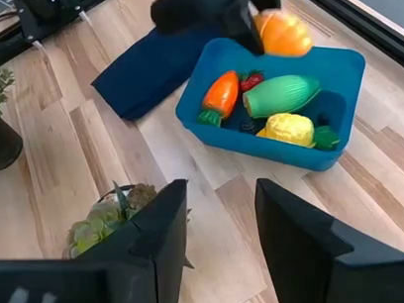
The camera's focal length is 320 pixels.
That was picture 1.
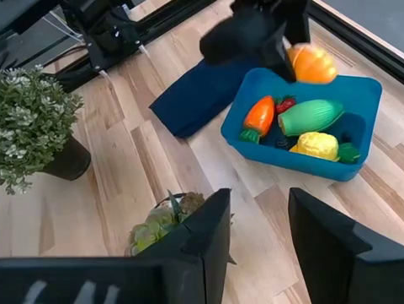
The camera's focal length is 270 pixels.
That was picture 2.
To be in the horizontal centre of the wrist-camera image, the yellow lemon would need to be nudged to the left.
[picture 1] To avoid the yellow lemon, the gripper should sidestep left.
